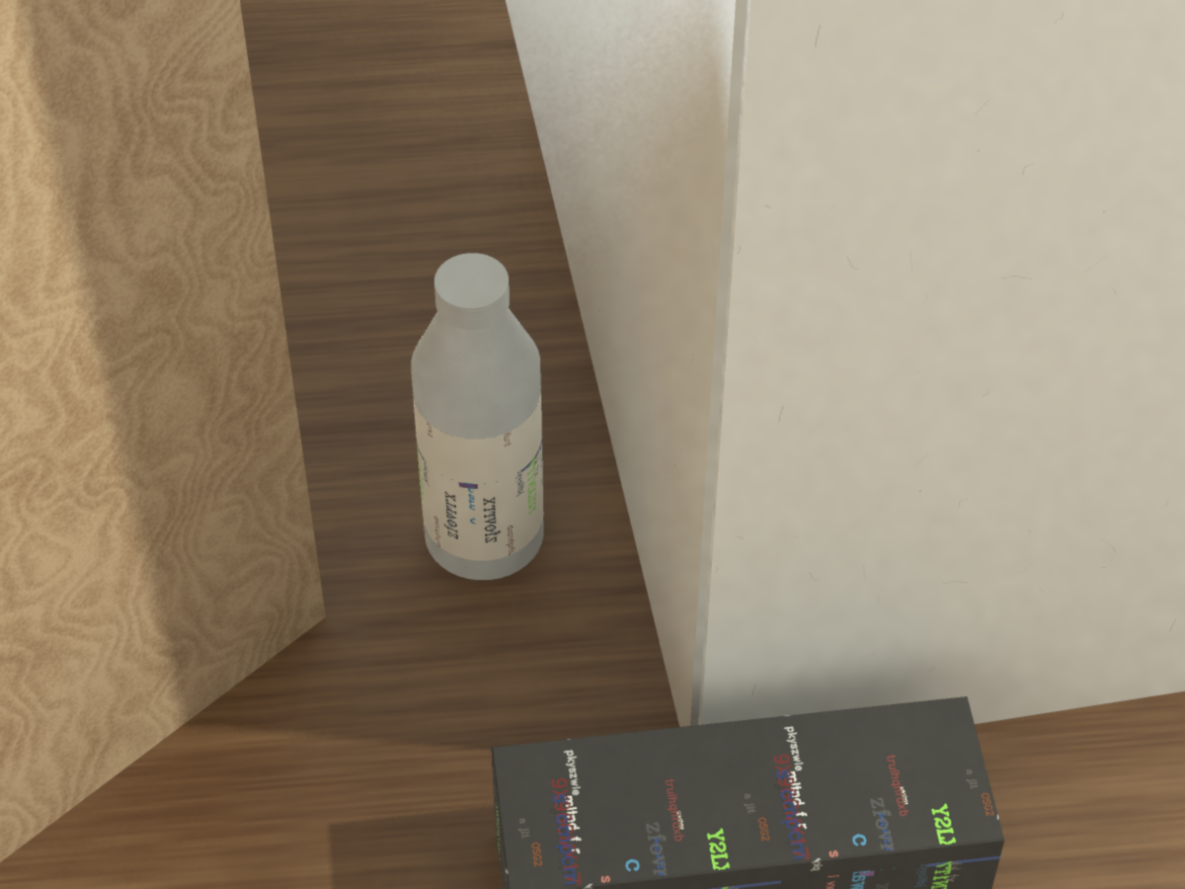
Need the closer of the surface at (793,542) and the surface at (584,269) to the camera. Answer: the surface at (793,542)
what depth is the bottle at pixel (478,425) at
No need to be exact. Answer: 1055 millimetres
camera to the surface at (128,714) distance pls
No need to be exact. Answer: 1057 millimetres
At what distance from the camera does the surface at (499,636) appear? No need to be exact. Answer: 1123 millimetres
So how far away from us is the surface at (112,495) in this picture? No need to be exact. Answer: 958 millimetres
Please compute the straight-line distance between the surface at (112,495) and the bottle at pixel (478,425). No need to be exact. Answer: 168 millimetres
How far away from the viewer does the surface at (623,150) sit? No need to be exact. Answer: 1019 millimetres
Is the surface at (62,341) more than 500 millimetres from where the picture was taken? Reply YES or NO. Answer: YES
